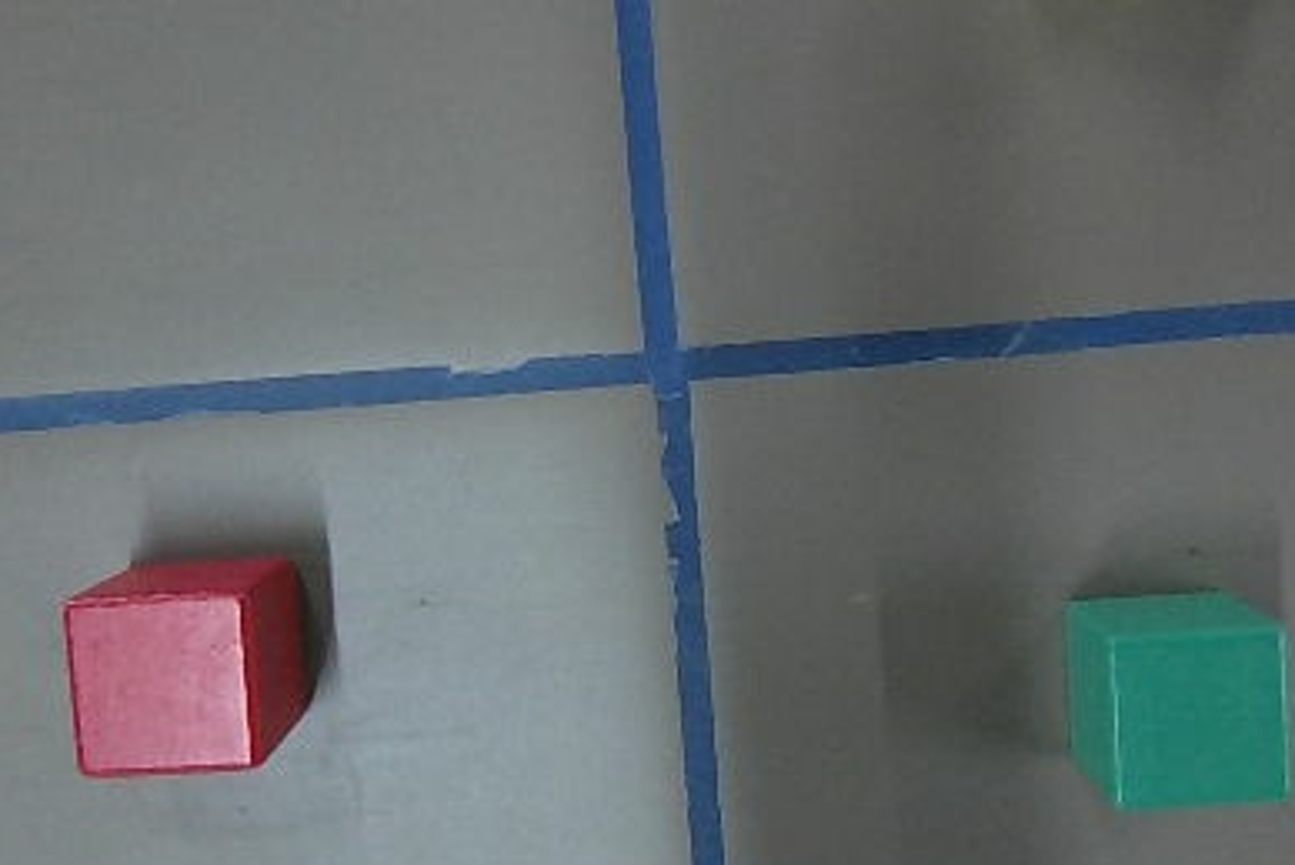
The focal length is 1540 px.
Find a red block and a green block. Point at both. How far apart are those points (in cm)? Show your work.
Red block: at (191, 679), depth ~ 38.8 cm
Green block: at (1176, 672), depth ~ 40.5 cm
Gap across the image ~ 25.2 cm
Depth gap = 40.5 - 38.8 = 1.7 cm
Straight-line distance = sqrt(gap across the image**2 + depth gap**2) = sqrt(25.2**2 + 1.7**2) = 25.3 cm
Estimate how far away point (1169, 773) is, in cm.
40.9
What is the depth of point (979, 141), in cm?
42.9
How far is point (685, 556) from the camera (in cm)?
44.5
